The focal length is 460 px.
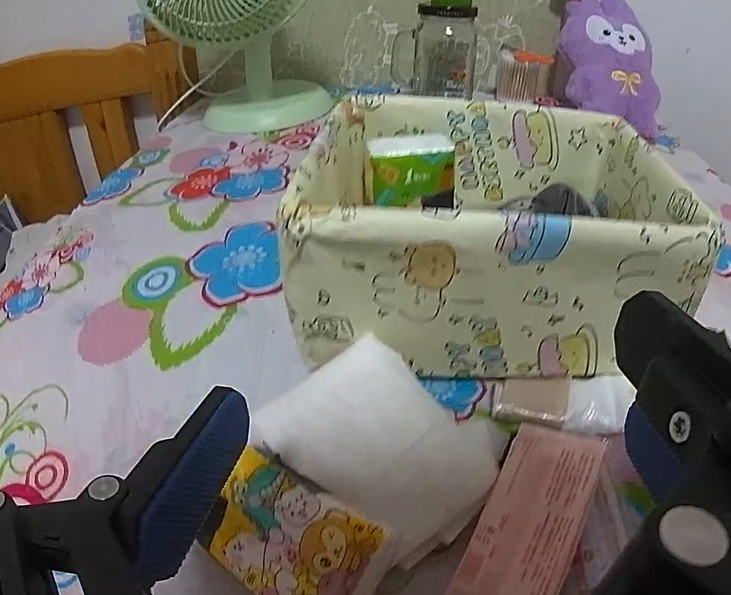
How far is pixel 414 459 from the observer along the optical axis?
17.0 centimetres

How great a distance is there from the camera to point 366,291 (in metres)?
0.191

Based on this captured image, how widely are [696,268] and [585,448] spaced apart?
0.094 m

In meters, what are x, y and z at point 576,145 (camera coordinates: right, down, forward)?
(0.142, -0.103, 0.279)

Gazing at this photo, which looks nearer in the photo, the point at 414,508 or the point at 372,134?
the point at 414,508

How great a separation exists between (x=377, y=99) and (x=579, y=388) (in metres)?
0.213

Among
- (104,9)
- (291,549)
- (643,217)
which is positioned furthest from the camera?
(104,9)

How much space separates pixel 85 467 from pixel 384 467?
15.7 centimetres

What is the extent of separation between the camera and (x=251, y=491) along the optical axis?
0.492 feet

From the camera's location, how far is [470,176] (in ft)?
0.991

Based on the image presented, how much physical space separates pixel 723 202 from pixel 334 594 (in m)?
0.490

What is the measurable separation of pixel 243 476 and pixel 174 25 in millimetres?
460

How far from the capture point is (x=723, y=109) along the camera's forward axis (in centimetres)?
57.5

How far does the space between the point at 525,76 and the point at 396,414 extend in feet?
1.707

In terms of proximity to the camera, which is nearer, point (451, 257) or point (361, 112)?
point (451, 257)

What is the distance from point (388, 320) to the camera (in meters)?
0.202

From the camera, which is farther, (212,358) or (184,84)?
(184,84)

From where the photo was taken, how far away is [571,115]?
26.9 centimetres

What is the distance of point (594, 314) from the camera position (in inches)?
7.40

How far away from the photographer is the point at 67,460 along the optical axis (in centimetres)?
19.6

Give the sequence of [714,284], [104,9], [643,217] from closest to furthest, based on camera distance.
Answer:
1. [643,217]
2. [714,284]
3. [104,9]

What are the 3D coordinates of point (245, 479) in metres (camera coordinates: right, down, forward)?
(-0.044, 0.065, 0.154)

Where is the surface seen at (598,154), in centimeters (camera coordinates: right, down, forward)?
(16.0, -9.9, 28.0)
